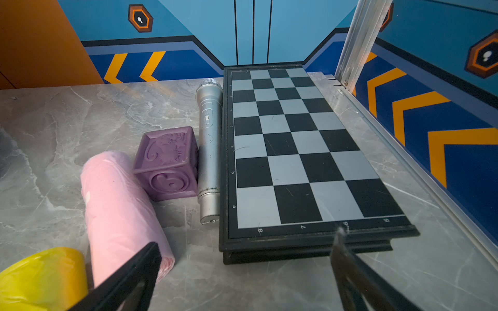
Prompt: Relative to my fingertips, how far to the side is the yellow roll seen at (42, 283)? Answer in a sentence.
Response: The sideways correction needed to align the end effector with the yellow roll seen at (42, 283) is 14.0 centimetres left.

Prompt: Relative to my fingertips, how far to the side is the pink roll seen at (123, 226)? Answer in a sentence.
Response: The sideways correction needed to align the end effector with the pink roll seen at (123, 226) is 9.7 centimetres left.

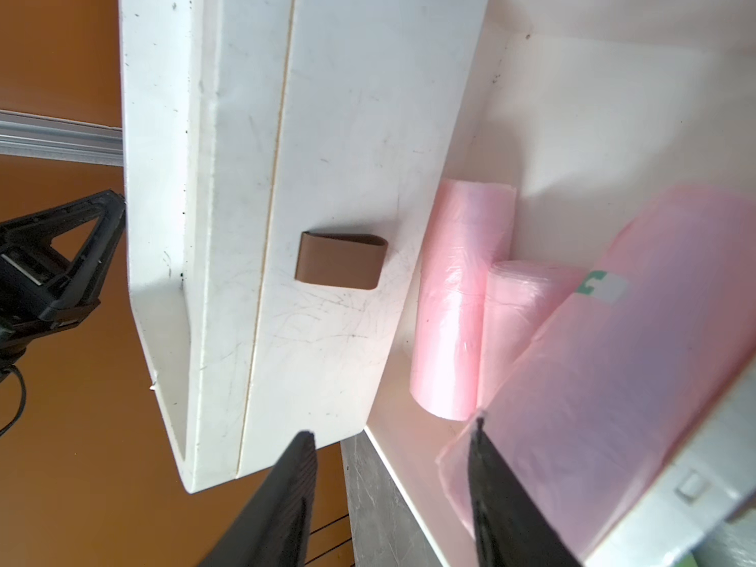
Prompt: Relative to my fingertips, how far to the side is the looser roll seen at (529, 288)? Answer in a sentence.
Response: The sideways correction needed to align the end effector with the looser roll seen at (529, 288) is 6.1 centimetres right.

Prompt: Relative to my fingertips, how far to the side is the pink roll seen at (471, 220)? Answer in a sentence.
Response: The sideways correction needed to align the end effector with the pink roll seen at (471, 220) is 4.2 centimetres right.

